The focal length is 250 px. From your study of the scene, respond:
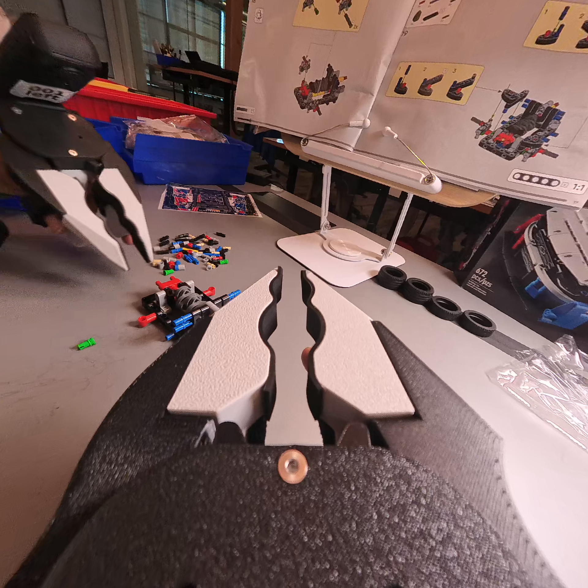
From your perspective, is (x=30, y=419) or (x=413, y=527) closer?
(x=413, y=527)

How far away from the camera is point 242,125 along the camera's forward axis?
11.282ft

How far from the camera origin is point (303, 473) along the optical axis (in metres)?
0.051

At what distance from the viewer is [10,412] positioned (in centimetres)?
16.4

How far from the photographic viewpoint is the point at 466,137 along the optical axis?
11.19 inches

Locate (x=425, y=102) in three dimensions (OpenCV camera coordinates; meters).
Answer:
(0.160, -0.233, 0.301)

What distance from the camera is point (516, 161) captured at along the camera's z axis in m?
0.265

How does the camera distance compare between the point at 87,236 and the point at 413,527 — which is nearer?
the point at 413,527

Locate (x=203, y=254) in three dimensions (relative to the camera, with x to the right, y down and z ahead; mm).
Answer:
(-133, -57, 361)

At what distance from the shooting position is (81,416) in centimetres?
17.0

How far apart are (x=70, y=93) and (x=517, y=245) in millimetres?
567

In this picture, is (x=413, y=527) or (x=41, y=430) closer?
(x=413, y=527)

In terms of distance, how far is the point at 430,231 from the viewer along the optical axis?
213.5 cm

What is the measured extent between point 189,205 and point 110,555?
22.10 inches

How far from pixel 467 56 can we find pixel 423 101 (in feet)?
0.180

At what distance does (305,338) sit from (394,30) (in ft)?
1.289

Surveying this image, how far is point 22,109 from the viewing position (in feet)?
0.695
